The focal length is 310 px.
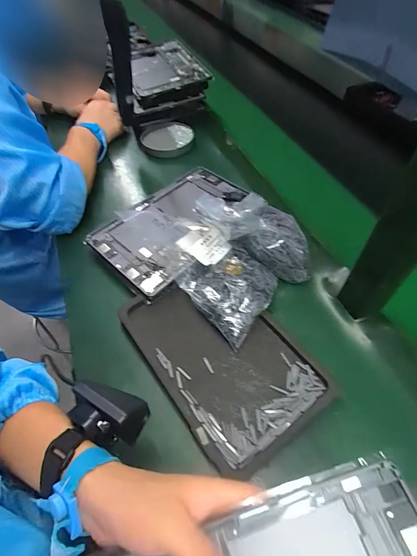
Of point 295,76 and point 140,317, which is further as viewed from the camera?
point 295,76

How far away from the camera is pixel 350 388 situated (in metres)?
0.37

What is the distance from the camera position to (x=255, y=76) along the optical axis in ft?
3.31

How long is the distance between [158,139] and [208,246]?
1.240 ft

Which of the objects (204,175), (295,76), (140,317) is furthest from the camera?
(295,76)

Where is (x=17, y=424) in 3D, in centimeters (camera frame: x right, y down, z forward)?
(-16.9, 12.9, 27.7)

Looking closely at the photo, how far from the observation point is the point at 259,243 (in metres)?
0.41

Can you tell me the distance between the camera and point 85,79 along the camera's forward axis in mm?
779

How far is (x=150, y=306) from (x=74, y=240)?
0.21m

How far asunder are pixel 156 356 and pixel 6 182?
309mm

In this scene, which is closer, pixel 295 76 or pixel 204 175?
pixel 204 175

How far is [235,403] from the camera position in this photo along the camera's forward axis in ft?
1.13

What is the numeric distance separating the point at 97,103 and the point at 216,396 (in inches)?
26.43

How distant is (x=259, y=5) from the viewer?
1313 millimetres

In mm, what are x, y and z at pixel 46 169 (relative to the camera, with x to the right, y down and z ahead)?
(-230, -154, 446)

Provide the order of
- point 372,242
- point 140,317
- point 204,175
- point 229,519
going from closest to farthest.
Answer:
point 229,519, point 372,242, point 140,317, point 204,175

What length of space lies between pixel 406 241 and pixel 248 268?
0.581 feet

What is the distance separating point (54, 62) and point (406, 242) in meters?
0.93

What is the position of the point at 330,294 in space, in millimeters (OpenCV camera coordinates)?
(167, 22, 430)

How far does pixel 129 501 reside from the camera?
0.662 feet

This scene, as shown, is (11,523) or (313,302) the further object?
(313,302)

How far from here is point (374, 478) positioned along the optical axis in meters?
0.22

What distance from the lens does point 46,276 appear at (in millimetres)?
754
